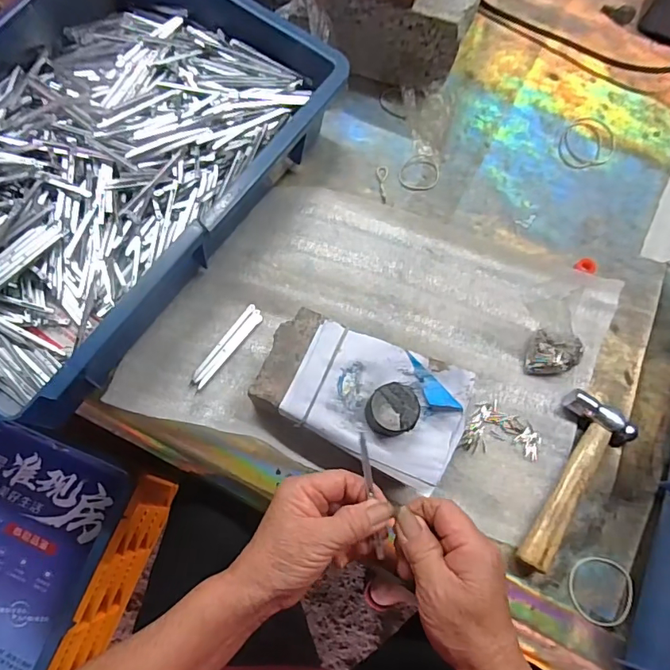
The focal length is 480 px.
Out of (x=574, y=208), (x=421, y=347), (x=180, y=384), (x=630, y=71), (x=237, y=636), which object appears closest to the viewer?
(x=237, y=636)

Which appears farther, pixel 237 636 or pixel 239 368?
pixel 239 368

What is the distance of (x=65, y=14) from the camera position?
0.49 meters

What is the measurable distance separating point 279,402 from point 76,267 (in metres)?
0.23

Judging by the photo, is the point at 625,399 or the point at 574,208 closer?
the point at 625,399

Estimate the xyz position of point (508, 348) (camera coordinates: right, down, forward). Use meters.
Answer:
(0.155, 0.018, 0.468)

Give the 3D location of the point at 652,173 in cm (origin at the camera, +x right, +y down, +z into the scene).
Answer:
(30.7, -15.1, 55.0)

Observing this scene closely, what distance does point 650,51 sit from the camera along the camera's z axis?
0.61 metres

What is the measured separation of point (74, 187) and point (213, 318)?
171mm

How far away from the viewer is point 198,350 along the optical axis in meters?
0.43

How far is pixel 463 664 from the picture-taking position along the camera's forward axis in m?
0.26

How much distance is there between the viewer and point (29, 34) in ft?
1.52

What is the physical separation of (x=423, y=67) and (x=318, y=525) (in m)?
0.46

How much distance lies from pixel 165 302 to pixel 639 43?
0.58m

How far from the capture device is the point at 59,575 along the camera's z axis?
0.55 meters

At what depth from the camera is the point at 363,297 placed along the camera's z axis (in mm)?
455

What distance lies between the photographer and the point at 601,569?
0.40 metres

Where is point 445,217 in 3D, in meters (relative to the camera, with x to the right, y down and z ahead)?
(0.102, -0.109, 0.508)

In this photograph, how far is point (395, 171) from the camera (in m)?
0.52

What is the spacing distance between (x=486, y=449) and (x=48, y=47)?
55.7 cm

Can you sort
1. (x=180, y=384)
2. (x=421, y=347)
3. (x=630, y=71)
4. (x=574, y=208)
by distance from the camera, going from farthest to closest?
1. (x=630, y=71)
2. (x=574, y=208)
3. (x=421, y=347)
4. (x=180, y=384)

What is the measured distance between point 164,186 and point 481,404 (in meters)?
0.34
